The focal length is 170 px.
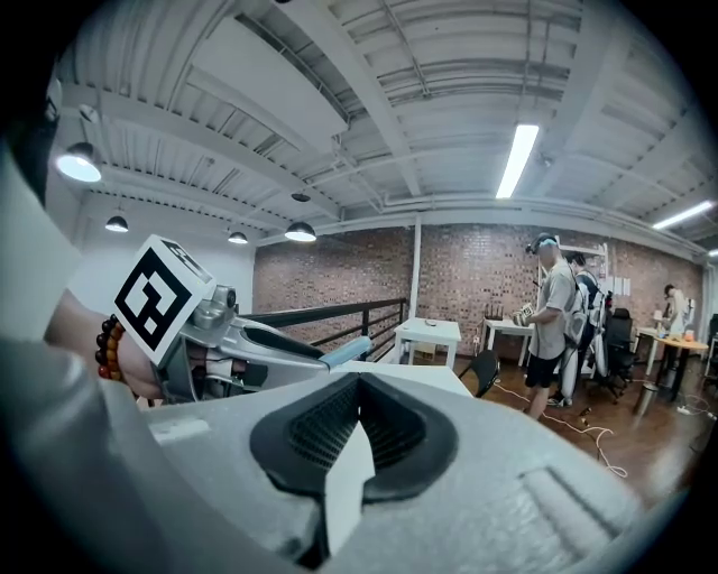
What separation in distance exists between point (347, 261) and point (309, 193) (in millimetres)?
1518

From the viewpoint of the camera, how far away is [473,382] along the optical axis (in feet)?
6.104

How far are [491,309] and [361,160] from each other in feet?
9.847

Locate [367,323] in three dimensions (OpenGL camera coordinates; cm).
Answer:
(7.5, -34.9, -165.8)

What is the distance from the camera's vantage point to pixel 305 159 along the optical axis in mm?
2014

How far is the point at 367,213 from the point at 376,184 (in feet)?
2.619

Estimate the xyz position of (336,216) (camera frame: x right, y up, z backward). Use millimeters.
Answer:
(-505, 1515, -3416)

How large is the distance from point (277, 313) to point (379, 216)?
9.060 ft

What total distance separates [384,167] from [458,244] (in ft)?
5.611

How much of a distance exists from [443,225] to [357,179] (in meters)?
1.653

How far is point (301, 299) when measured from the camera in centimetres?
408.3

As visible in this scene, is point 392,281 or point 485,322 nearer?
point 485,322

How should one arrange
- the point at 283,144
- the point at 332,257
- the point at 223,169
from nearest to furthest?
the point at 283,144 < the point at 223,169 < the point at 332,257

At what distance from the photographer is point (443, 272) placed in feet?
8.811

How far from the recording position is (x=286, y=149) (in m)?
1.782

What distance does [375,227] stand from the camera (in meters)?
3.181

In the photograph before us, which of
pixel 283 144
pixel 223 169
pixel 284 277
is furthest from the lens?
pixel 284 277

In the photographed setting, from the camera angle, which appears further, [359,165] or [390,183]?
[390,183]

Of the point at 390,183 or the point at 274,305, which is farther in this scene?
the point at 274,305

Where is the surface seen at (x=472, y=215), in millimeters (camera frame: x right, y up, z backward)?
(1912, 1230, -2436)

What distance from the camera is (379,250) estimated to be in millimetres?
3175

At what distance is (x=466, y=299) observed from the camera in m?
2.510

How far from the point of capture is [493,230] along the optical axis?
2.303m
